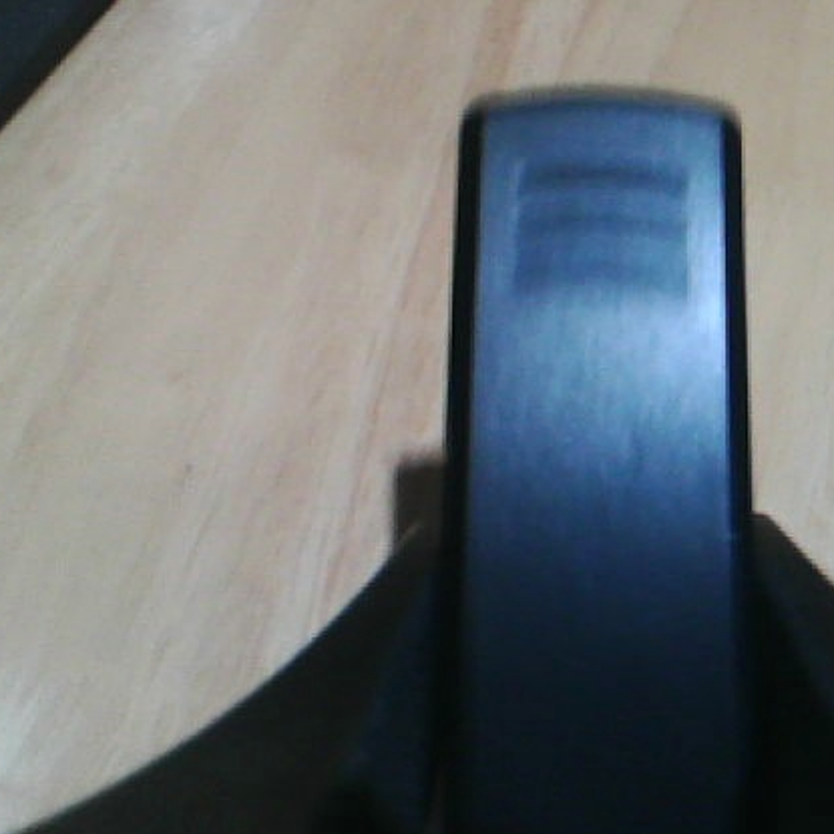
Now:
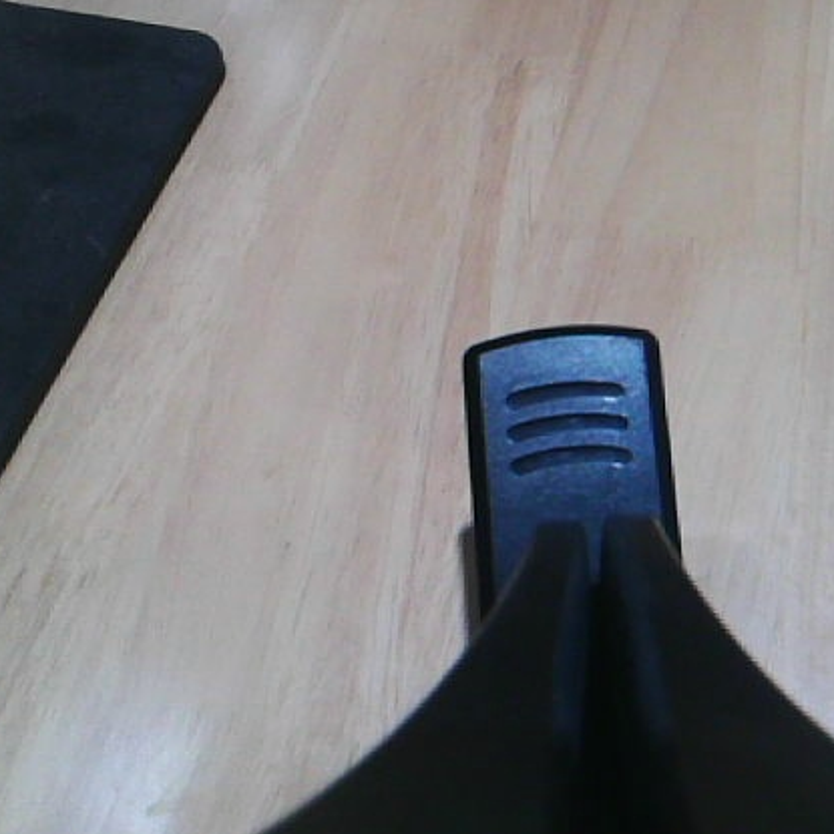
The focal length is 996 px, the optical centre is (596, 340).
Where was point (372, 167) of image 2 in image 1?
[346, 47]
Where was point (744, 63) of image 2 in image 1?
out of view
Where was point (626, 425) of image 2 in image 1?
moved
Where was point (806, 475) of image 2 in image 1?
out of view
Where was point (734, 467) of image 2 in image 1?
[764, 431]
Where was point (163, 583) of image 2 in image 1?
[13, 500]
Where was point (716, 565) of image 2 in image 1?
hidden
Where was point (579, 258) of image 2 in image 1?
hidden
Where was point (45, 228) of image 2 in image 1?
out of view
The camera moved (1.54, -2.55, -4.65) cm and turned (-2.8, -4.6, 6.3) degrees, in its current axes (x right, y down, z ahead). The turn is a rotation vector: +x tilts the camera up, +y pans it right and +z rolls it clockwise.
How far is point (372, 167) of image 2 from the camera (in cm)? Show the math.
Same point in image 1: (346, 47)
Lens distortion: small
With the camera's turn undone = (346, 47) rotated by (2.8, 4.6, -6.3) degrees = (393, 24)
Disparity in y = 24 − 167 = -143 px
Pixels from centre = 24 − 340 = -316 px
Depth = (focal length × move down − pixels from centre × move ahead) ÷ disparity = (996 × (-2.55) − (-316) × (-4.65)) ÷ (-143) = (-2539.8 − 1469.4) ÷ (-143) = -4009.2 ÷ (-143) = 28.0 cm
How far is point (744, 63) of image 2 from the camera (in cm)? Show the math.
Same point in image 1: out of view, so can't triangulate
Depth by eye ≈ 30.4 cm
